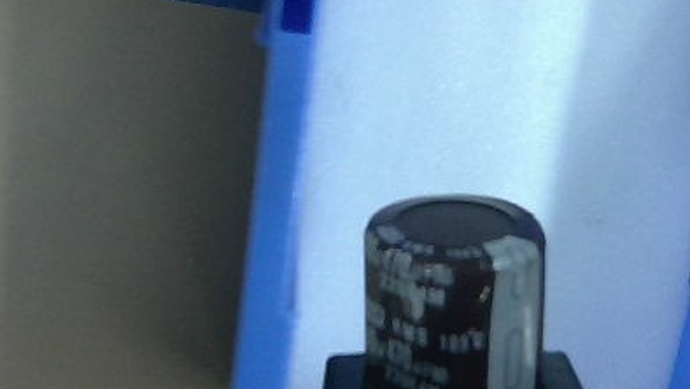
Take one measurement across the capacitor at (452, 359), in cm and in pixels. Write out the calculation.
True size ≈ 2.8 cm
Edges: (367, 358), (537, 360)
Size in pixels = sqrt((537 - 367)^2 + (360 - 358)^2) = 170 px
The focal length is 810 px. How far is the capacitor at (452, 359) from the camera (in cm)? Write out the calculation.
Depth = focal length * true size / size in pixels = 810 * 2.8 / 170 = 13.3 cm
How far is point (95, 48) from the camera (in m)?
0.328
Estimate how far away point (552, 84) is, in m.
0.343
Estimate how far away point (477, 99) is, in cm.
33.8
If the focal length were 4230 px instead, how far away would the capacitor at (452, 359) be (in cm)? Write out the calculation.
Depth = focal length * true size / size in pixels = 4230 * 2.8 / 170 = 69.7 cm
